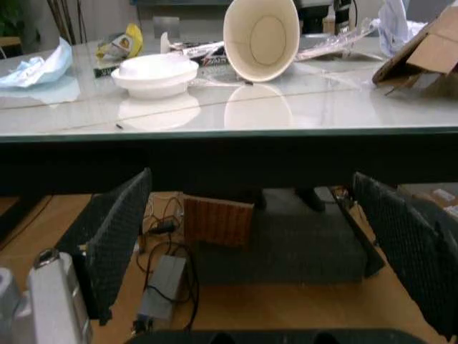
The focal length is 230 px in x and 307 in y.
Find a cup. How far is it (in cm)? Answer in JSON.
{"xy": [261, 39], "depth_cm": 29.1}
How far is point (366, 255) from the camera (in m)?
1.021
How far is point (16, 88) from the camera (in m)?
0.276
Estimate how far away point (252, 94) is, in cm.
24.8
